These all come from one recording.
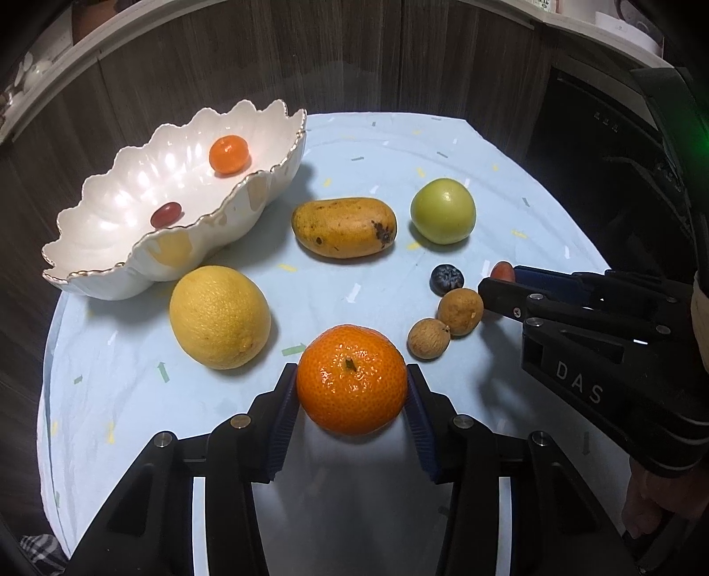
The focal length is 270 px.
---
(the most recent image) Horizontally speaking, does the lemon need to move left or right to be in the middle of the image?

right

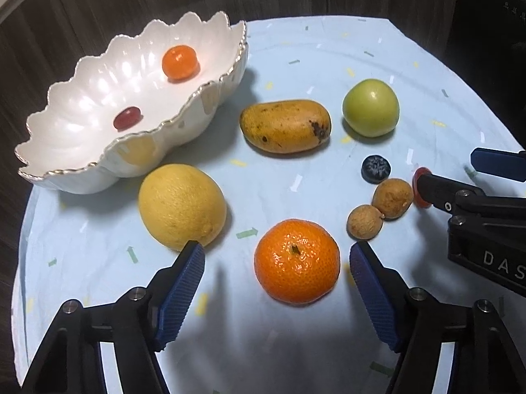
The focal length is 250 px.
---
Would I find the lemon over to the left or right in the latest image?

left

